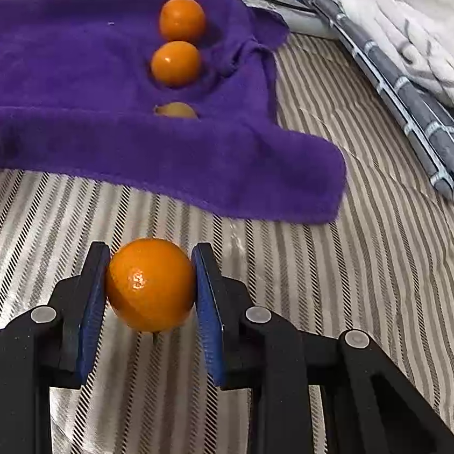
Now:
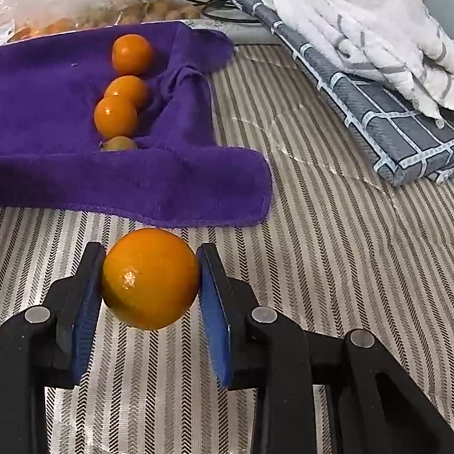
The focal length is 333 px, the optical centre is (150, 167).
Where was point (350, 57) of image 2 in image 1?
[413, 64]
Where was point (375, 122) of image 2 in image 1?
[439, 134]
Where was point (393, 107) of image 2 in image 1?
[449, 122]
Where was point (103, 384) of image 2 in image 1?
[148, 407]
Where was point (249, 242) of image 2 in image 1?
[318, 243]
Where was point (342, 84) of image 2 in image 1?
[407, 89]
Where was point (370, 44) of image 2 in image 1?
[435, 54]
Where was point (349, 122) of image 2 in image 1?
[409, 129]
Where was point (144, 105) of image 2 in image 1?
[198, 75]
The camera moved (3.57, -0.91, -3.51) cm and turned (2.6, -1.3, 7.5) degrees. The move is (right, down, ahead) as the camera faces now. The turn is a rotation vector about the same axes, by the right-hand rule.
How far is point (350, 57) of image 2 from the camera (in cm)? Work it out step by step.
In image 1: (413, 64)
Lens distortion: too large to triangulate
Depth ≈ 21.9 cm
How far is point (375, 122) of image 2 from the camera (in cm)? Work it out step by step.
In image 1: (439, 134)
Lens distortion: too large to triangulate
Depth ≈ 18.7 cm
